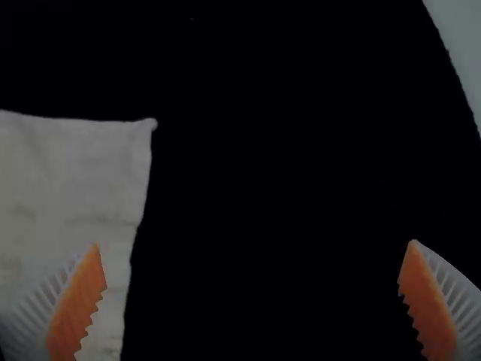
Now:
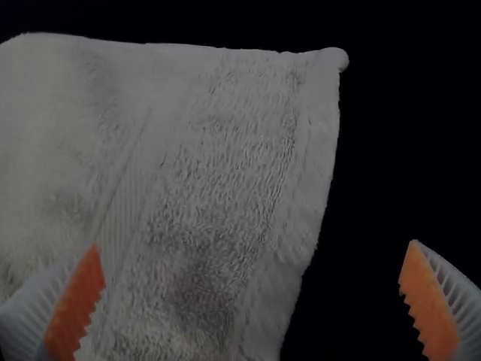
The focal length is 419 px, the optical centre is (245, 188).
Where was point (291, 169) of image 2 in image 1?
[128, 181]
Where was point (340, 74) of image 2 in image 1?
[152, 132]
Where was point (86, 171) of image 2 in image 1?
[30, 192]
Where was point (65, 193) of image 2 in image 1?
[20, 204]
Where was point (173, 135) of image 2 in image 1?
[73, 170]
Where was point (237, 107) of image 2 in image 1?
[103, 153]
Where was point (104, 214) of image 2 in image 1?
[42, 212]
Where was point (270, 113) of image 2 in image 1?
[118, 155]
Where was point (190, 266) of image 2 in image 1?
[85, 231]
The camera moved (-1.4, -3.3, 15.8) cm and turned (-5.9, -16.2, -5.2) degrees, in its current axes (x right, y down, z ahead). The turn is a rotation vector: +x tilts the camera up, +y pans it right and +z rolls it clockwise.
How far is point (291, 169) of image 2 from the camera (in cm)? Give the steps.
Same point in image 1: (128, 181)
Lens distortion: too large to triangulate
Estimated depth ≈ 14.8 cm
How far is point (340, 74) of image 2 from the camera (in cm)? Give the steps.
Same point in image 1: (152, 132)
Lens distortion: too large to triangulate
Estimated depth ≈ 16.0 cm
